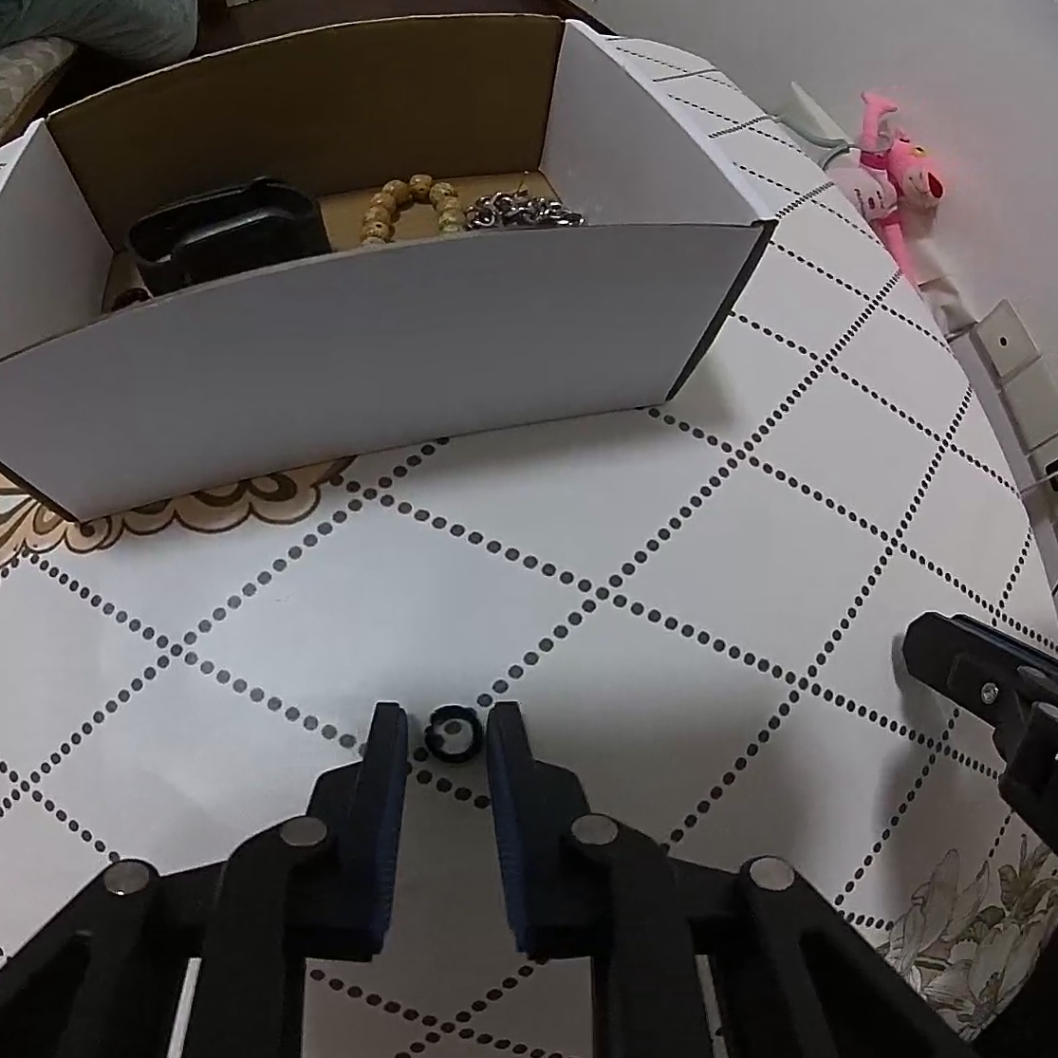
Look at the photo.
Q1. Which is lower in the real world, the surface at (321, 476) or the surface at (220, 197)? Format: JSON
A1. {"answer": "surface at (321, 476)"}

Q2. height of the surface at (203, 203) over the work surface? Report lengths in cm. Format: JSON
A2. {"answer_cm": 2.0}

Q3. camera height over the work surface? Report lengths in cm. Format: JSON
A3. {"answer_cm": 13.4}

